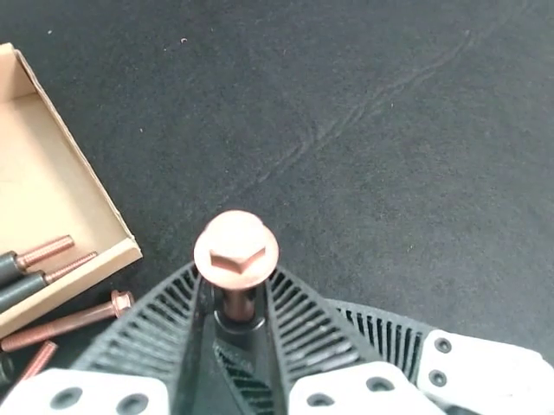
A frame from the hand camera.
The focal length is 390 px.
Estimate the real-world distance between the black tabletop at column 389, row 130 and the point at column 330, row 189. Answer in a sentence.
The point at column 330, row 189 lies at a distance from the black tabletop at column 389, row 130 of about 7.3 cm.

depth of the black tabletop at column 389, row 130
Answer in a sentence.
The black tabletop at column 389, row 130 sits 31.0 cm from the camera.

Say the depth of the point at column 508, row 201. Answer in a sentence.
The point at column 508, row 201 sits 29.8 cm from the camera.

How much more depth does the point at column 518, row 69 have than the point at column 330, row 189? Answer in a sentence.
From the viewpoint, the point at column 518, row 69 is farther than the point at column 330, row 189 by approximately 5.7 cm.

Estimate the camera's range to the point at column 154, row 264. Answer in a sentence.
The distance from the camera to the point at column 154, row 264 is 25.6 cm.

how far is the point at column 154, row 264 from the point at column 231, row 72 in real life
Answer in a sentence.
Going straight from the point at column 231, row 72 to the point at column 154, row 264 covers 16.3 cm.

